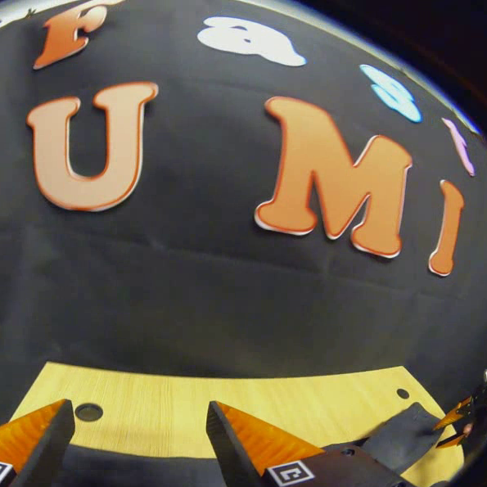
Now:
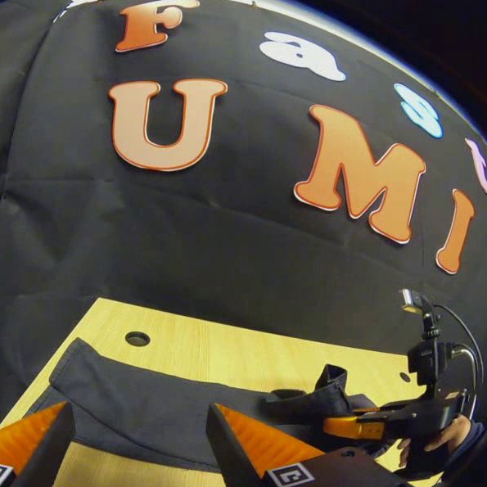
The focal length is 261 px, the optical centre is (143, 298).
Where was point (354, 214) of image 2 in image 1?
[334, 234]
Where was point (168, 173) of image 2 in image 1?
[99, 213]
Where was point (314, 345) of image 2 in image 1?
[297, 382]
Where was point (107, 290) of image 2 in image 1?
[59, 348]
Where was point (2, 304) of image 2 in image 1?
out of view
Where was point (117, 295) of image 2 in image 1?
[70, 354]
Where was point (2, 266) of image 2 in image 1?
out of view
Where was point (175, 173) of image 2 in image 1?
[108, 212]
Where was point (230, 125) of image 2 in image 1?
[167, 140]
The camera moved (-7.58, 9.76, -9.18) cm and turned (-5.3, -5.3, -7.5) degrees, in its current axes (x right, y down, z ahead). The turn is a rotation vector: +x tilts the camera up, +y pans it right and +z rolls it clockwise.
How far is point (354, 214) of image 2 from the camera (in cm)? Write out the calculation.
Match in image 1: (334, 234)
Lens distortion: too large to triangulate
Estimated depth ≈ 41.9 cm
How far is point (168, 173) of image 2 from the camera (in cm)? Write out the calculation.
Match in image 1: (99, 213)
Lens distortion: too large to triangulate
Estimated depth ≈ 55.5 cm
